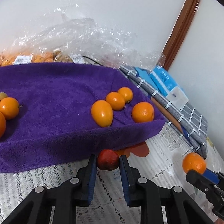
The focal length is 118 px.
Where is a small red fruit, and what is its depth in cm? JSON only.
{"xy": [108, 160], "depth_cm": 11.0}
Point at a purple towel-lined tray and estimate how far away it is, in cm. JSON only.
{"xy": [52, 85], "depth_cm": 20.7}
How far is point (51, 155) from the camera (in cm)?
10.6
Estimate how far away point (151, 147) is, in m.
0.19
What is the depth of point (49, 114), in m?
0.16
